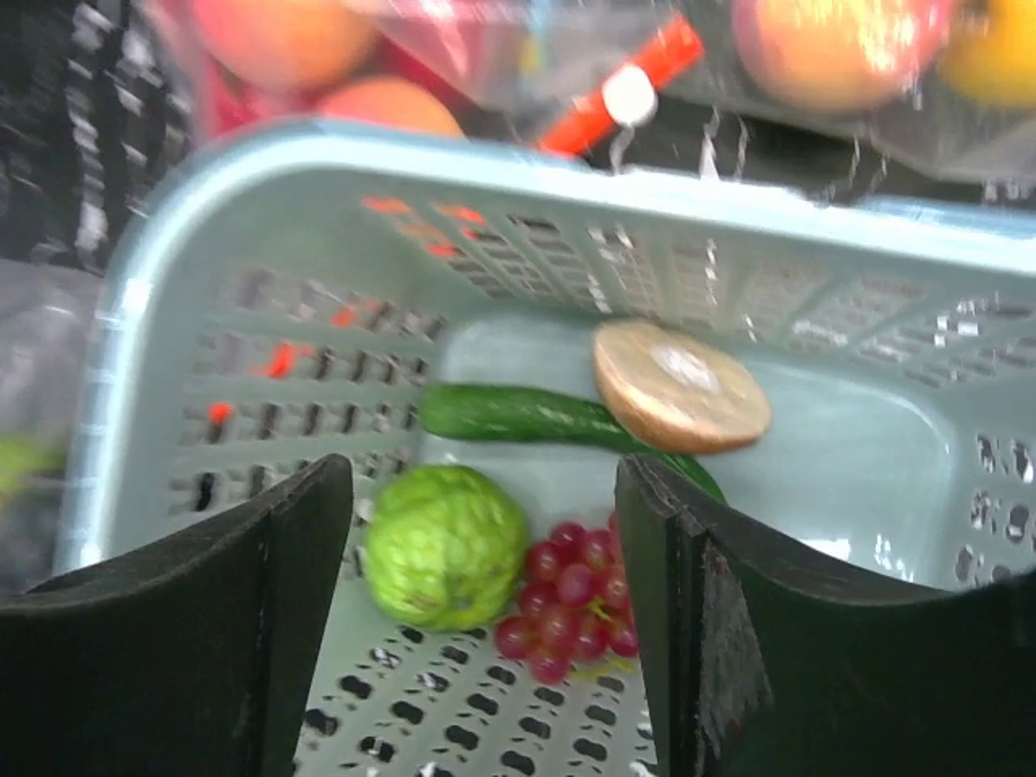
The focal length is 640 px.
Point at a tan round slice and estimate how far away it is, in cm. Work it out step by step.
Location: (680, 386)
Endpoints: (593, 364), (769, 423)
Size in the image = √((769 − 593)² + (423 − 364)²) = 186 px
Actual size ≈ 7.0 cm
Distance = focal length × actual size ÷ size in the image = 640 × 7.0 ÷ 186 = 24.1 cm
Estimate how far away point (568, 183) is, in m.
0.144
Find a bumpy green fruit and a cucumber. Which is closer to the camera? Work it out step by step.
Bumpy green fruit: at (445, 544), depth ≈ 25.7 cm
Cucumber: at (526, 416), depth ≈ 28.6 cm
Depths: 25.7 < 28.6
Closer to the camera: bumpy green fruit
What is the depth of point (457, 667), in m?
0.268
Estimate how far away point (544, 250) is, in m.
0.196
